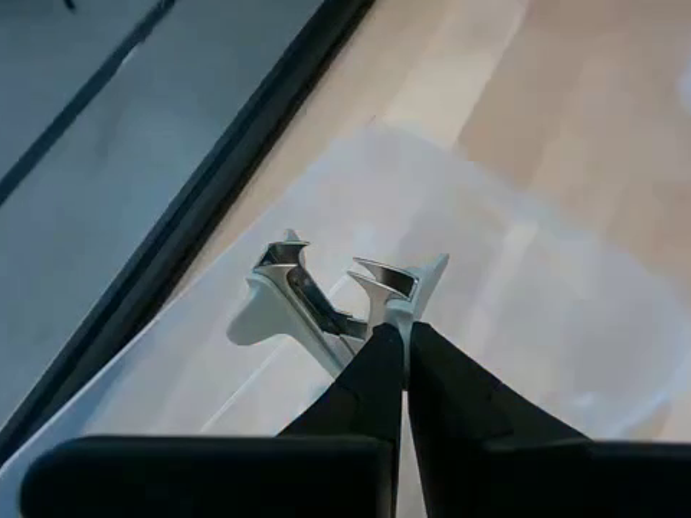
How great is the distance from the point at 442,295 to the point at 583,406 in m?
0.080

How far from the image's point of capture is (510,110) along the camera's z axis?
10.76 inches

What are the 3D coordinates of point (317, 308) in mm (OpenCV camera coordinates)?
(-8, 14, 135)

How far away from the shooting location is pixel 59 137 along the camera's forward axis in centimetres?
149.6

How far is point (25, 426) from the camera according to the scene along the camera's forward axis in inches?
8.48

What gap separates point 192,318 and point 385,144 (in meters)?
0.146

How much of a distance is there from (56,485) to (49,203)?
63.52 inches

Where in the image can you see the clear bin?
[569,331]

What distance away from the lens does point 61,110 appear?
1546 mm

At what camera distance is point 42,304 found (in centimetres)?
125.7

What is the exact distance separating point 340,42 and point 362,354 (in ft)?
0.904

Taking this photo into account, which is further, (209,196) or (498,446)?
(209,196)

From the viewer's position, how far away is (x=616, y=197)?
0.241 meters

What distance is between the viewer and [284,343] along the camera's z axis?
0.234 meters

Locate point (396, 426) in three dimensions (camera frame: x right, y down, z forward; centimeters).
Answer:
(0.7, 2.3, 6.2)

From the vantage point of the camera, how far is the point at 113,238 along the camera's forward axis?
4.312ft

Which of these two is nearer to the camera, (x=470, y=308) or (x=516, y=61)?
(x=470, y=308)
